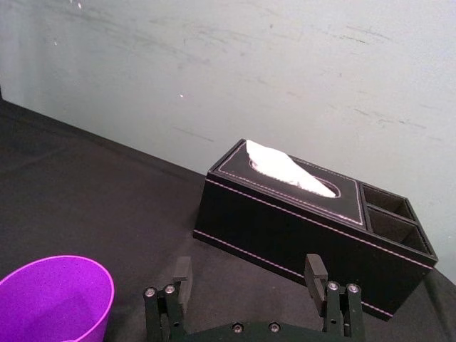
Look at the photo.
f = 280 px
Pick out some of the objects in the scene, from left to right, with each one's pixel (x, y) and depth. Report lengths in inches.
1. purple bucket: [58, 298], 7.7 in
2. white tissue: [272, 162], 12.9 in
3. black leather tissue box: [371, 237], 10.6 in

